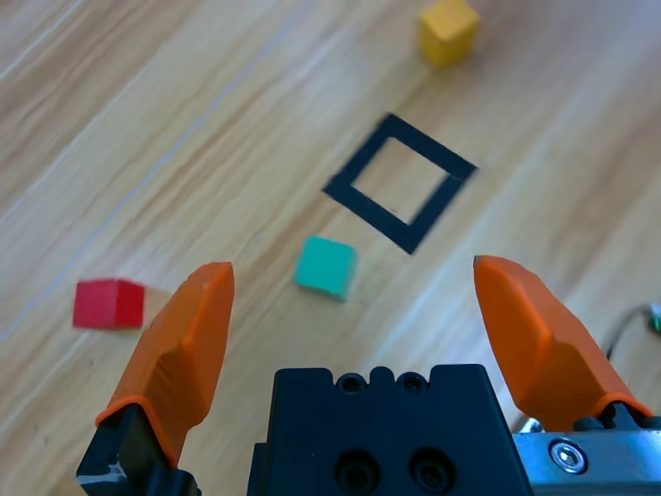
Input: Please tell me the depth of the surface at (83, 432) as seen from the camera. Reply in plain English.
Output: The distance between the lens and the surface at (83, 432) is 350 mm.
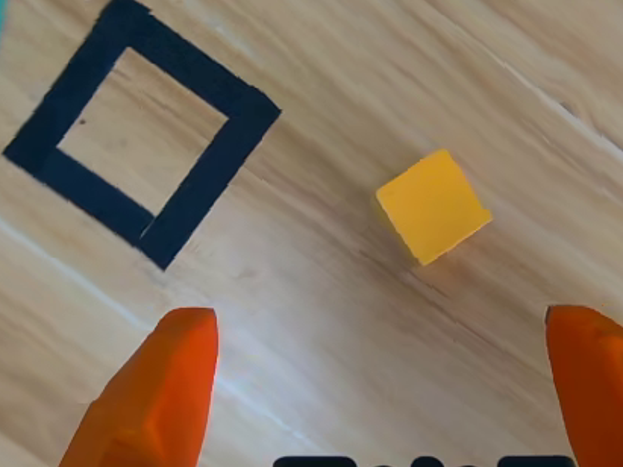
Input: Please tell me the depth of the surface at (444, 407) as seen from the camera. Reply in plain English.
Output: The distance between the lens and the surface at (444, 407) is 299 mm.
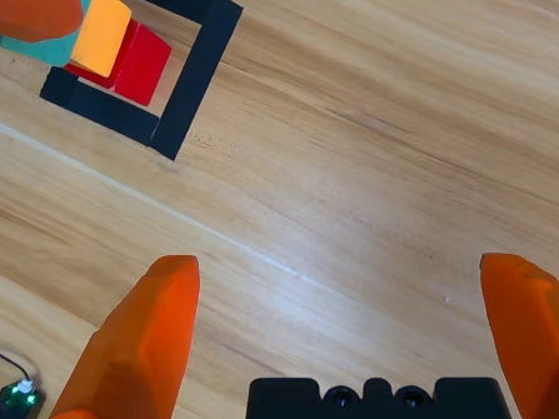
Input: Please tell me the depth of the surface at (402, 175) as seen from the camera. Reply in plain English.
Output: The distance between the lens and the surface at (402, 175) is 284 mm.
